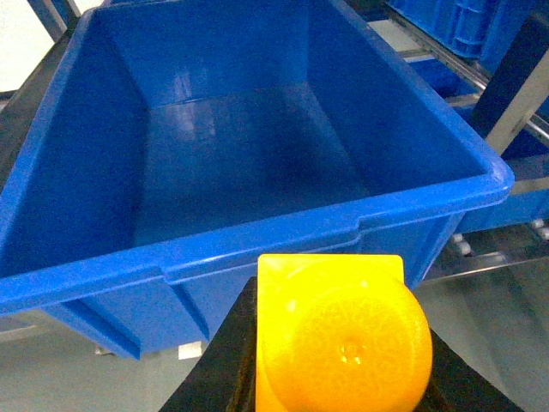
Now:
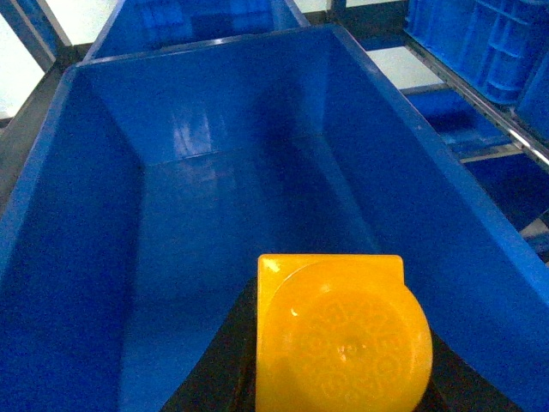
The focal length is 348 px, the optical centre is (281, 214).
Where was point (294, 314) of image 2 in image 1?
moved
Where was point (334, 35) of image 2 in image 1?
out of view
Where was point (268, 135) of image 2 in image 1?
[258, 81]
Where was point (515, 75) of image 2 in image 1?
[477, 30]
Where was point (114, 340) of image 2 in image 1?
[126, 226]
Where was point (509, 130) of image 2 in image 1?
[475, 82]
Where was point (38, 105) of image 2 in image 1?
[52, 65]
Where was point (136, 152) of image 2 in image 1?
[143, 95]
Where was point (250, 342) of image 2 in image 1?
on the gripper
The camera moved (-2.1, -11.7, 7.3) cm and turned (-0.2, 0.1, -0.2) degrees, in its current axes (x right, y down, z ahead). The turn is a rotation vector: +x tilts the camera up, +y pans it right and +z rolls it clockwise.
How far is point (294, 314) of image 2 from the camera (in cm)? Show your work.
Same point in image 1: it moved, so can't triangulate
Estimated depth ≈ 6.7 cm
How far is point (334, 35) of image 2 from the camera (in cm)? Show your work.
Same point in image 1: out of view, so can't triangulate
Estimated depth ≈ 44.5 cm
